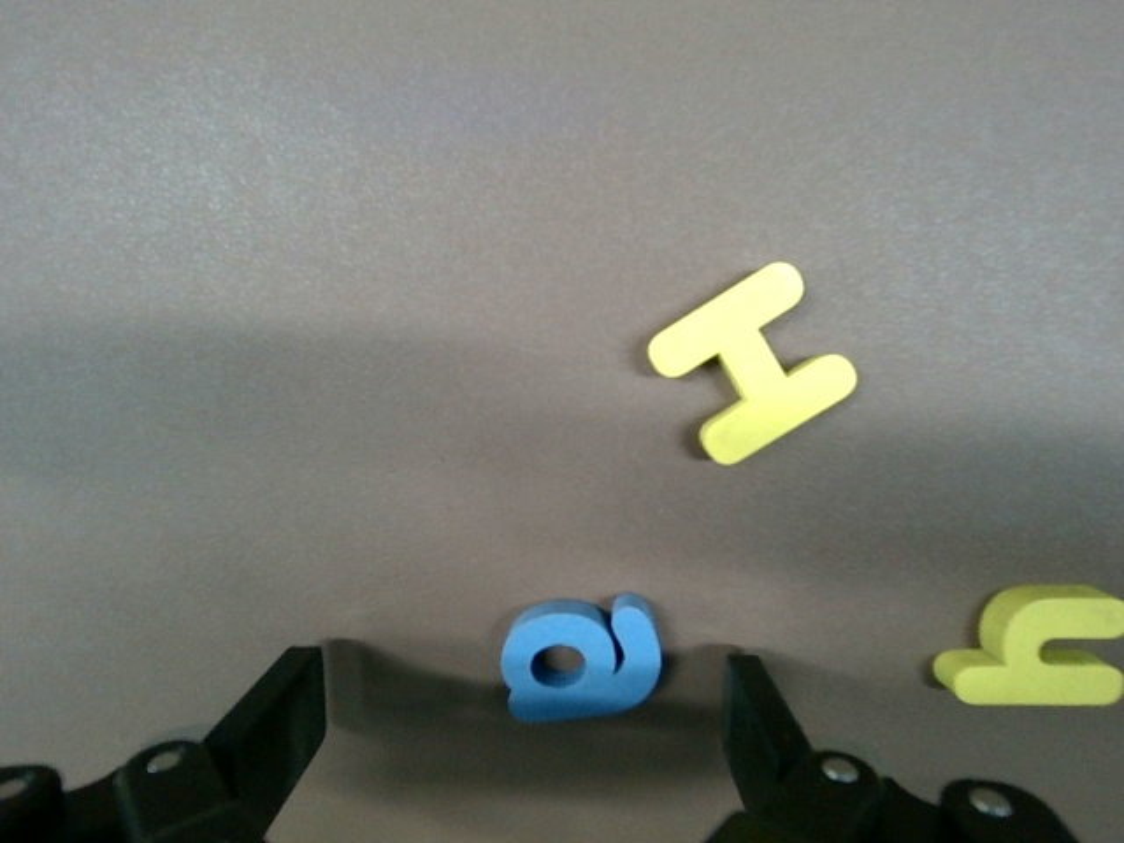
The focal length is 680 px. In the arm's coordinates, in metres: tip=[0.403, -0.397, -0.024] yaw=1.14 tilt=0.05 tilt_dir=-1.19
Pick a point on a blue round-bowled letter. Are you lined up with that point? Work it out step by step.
Blue round-bowled letter: pixel (580, 661)
Going straight down, the gripper lands at: (524, 686)
Error right in the image ≈ 0.013 m
Error up in the image ≈ 0.014 m
Image right, in the arm's axes = (cos(yaw), sin(yaw)) = (cos(1.14), sin(1.14)) = (0.418, 0.909)
Image up, in the arm's axes = (-sin(yaw), cos(yaw)) = (-0.909, 0.418)
Move = error right * image right + error up * image up = 0.013 * (0.418, 0.909) + 0.014 * (-0.909, 0.418) = (-0.007, 0.018) m
New position = tip + move = (0.403, -0.397) + (-0.007, 0.018) = (0.396, -0.379) m
Distance to move = sqrt((-0.007)^2 + 0.018^2) = 0.019 m
Lined up (within 0.02 m)? 0.019 < 0.02, so yes
